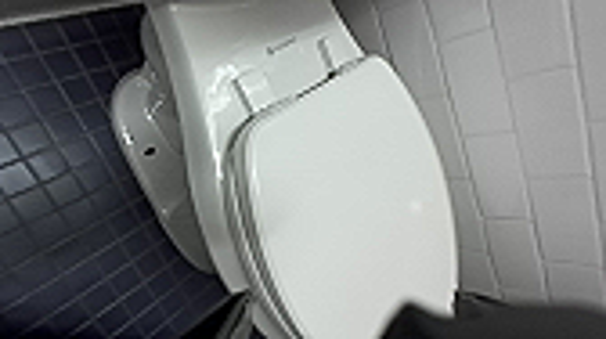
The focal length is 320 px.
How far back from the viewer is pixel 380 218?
1.423 ft

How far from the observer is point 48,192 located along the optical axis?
573mm

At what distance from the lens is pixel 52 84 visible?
22.43 inches

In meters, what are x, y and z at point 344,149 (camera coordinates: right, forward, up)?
(0.057, 0.400, 0.034)

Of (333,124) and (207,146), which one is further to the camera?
(333,124)

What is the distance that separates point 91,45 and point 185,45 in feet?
1.432

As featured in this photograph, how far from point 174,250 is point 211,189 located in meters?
0.439

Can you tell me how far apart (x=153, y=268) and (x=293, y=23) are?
553 mm

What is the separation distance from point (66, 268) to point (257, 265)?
458 millimetres

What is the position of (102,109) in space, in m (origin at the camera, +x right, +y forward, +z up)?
(-0.375, 0.615, 0.129)

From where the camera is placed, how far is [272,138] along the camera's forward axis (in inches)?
13.05

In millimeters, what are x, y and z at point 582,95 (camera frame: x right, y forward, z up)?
(403, 454, 116)

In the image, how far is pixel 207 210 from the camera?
0.335 m

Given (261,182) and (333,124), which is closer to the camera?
(261,182)

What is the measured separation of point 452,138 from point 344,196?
0.345 metres

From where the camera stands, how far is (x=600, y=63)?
1.418 ft

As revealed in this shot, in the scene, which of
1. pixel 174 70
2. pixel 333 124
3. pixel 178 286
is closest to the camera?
pixel 174 70

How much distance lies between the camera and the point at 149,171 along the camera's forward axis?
2.106 feet

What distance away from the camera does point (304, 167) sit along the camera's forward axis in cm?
35.6

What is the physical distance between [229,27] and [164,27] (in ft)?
0.206

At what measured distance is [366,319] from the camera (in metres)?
0.402

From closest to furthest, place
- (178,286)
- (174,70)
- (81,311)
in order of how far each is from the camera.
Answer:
(174,70), (81,311), (178,286)

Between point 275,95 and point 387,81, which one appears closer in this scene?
point 275,95
